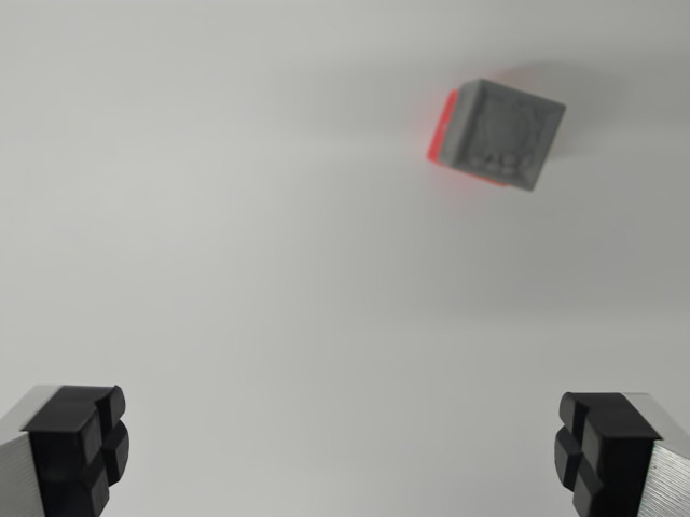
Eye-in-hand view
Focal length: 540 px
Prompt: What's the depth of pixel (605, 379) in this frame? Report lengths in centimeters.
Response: The camera is 48.8cm from pixel (605, 379).

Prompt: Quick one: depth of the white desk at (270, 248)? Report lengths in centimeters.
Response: 45.6cm, roughly.

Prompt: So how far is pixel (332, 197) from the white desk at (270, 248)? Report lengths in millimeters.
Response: They're about 68mm apart.

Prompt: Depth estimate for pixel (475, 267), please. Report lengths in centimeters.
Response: Depth: 46.1cm.

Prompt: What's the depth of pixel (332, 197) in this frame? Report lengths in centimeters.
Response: Estimated at 44.6cm.

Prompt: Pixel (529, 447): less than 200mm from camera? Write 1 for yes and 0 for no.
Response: 0

